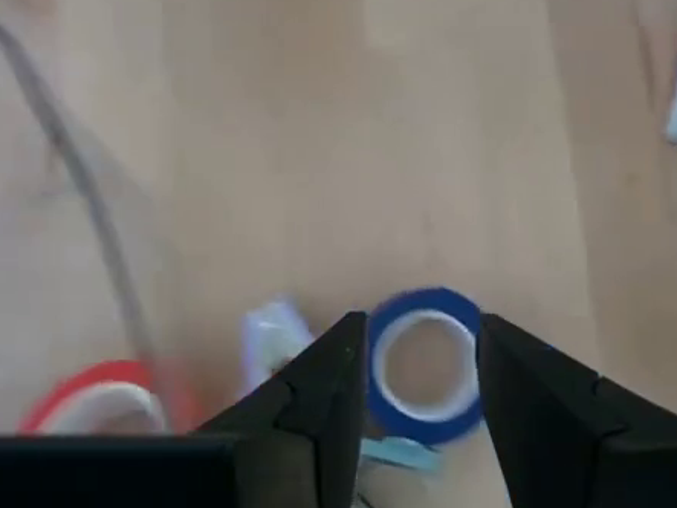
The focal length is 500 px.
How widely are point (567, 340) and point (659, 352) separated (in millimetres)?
45

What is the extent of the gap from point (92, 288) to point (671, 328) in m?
0.261

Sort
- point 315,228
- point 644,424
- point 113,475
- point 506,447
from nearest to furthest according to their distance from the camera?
point 113,475 → point 644,424 → point 506,447 → point 315,228

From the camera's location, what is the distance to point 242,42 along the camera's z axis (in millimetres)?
235

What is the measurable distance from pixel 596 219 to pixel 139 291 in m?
0.210

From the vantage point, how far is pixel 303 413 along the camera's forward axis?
6.3 cm

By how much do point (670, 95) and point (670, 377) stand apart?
140 mm

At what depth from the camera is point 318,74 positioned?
234 millimetres

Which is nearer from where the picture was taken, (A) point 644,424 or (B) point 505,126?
(A) point 644,424

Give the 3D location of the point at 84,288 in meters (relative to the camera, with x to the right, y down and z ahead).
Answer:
(-0.107, 0.015, 0.219)

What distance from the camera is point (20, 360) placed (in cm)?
21.4

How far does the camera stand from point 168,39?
23.5 cm

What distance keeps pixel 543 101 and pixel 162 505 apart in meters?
0.246

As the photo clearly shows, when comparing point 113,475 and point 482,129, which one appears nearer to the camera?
point 113,475

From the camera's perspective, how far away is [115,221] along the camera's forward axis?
223mm

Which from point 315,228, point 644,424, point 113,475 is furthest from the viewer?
point 315,228

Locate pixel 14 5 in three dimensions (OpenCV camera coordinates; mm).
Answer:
(-147, -113, 236)

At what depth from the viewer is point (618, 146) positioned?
0.231 meters

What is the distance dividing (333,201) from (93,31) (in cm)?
13.5

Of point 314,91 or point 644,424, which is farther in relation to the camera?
point 314,91

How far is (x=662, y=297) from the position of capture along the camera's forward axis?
0.725 feet

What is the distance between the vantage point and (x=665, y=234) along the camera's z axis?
225mm

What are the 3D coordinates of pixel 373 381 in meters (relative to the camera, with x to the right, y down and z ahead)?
(0.014, 0.049, 0.192)
